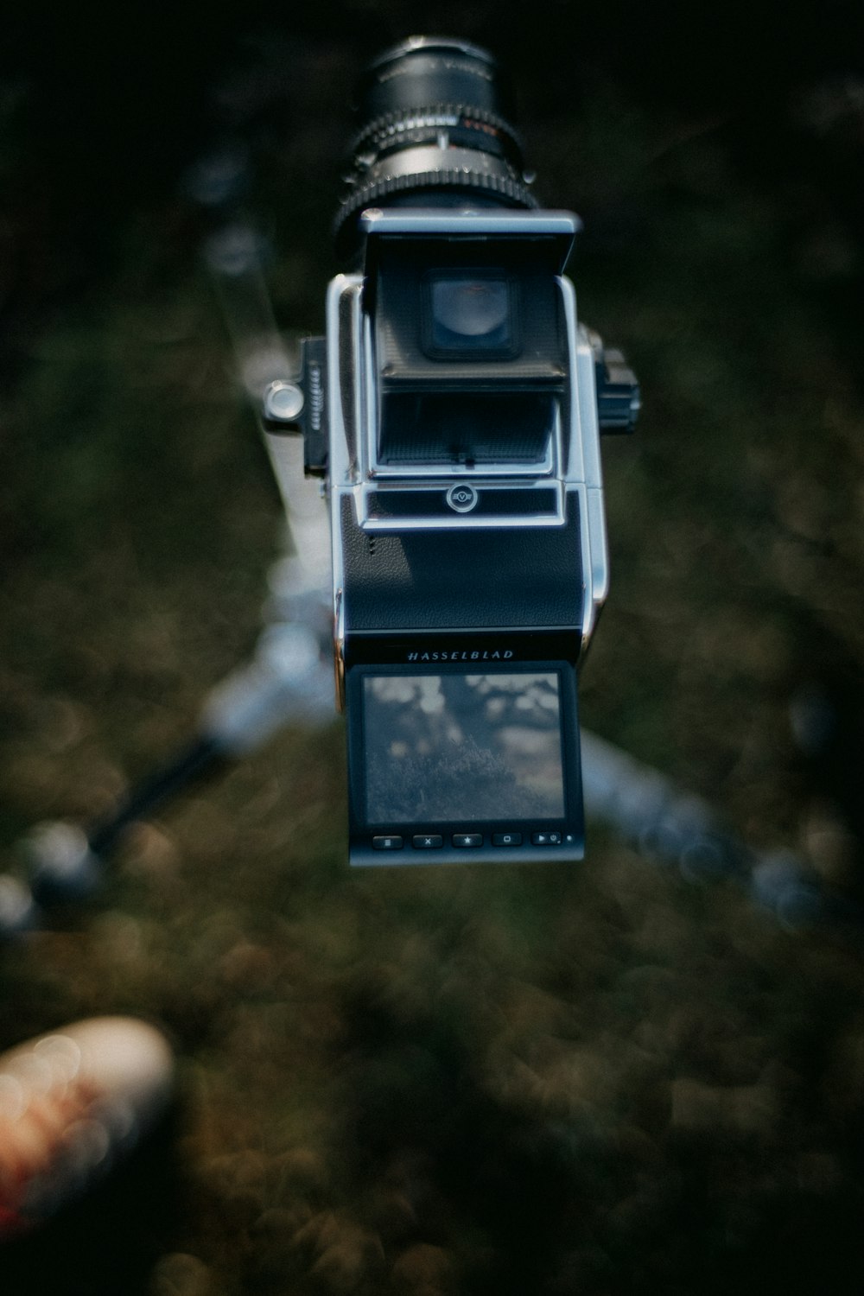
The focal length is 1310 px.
[request] Could you estimate how far the black lens barrel is from the camera? (Unit: cm)
[reply] 44.3 cm
[request] If you measured from the camera, would the lcd screen located at (x=464, y=746) or point (x=473, y=1082) be closer?
[reply] the lcd screen located at (x=464, y=746)
[request] I'd like to know the distance between point (x=473, y=1082) and the lcd screen located at (x=464, y=746). (Unit: cm)
[reply] 25.6 cm
[request] What's the depth to the screen button row? (Unit: cm)
[reply] 42.3 cm
[request] closer one? point (x=448, y=312) / point (x=171, y=1070)
[reply] point (x=448, y=312)
[request] Say the depth of the medium format camera located at (x=454, y=477). (Unit: cm)
[reply] 41.0 cm
